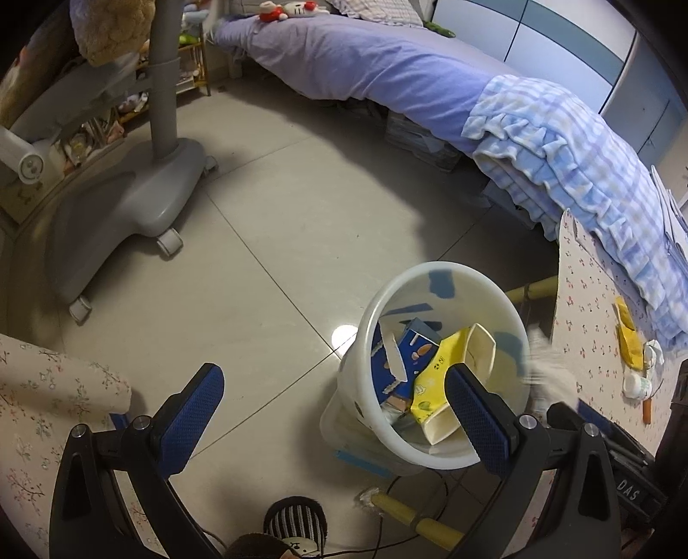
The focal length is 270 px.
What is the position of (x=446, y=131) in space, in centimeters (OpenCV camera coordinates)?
(25.4, -36.9, 49.4)

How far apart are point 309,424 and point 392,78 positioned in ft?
2.651

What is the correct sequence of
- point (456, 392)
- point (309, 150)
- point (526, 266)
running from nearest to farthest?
1. point (456, 392)
2. point (526, 266)
3. point (309, 150)

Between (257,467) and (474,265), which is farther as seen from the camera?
(474,265)

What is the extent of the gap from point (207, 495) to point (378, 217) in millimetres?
757

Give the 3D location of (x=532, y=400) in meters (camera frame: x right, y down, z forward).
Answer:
(0.191, 0.108, 0.188)

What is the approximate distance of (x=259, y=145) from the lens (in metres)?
0.770

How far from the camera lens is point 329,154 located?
0.773 m

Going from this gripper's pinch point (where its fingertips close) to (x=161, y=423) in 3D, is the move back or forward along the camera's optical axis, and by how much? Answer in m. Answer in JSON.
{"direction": "back", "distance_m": 0.068}

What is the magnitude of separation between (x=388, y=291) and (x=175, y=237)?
553mm

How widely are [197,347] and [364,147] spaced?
0.791 m

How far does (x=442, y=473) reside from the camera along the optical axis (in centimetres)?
41.5

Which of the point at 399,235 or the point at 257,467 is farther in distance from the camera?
the point at 399,235

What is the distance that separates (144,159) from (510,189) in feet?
3.169

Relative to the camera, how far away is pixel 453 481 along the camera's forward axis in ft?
1.329

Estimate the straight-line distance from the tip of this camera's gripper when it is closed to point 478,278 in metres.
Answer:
0.188

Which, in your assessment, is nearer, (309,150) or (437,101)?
(437,101)

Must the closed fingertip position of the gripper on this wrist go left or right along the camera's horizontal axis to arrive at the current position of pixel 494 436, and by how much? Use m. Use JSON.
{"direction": "right", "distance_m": 0.050}

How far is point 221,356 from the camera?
0.477 metres

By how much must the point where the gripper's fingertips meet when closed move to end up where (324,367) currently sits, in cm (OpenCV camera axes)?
(-2.4, 11.3, 36.2)

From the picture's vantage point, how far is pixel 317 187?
2.288ft

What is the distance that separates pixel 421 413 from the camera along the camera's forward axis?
0.813 ft

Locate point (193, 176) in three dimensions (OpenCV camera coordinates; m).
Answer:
(-0.380, -0.303, 0.580)

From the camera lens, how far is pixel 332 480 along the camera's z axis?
39.4 centimetres

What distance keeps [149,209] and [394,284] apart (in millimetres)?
594

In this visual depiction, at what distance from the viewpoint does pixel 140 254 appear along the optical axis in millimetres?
550

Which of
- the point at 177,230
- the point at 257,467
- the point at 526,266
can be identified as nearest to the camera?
the point at 257,467
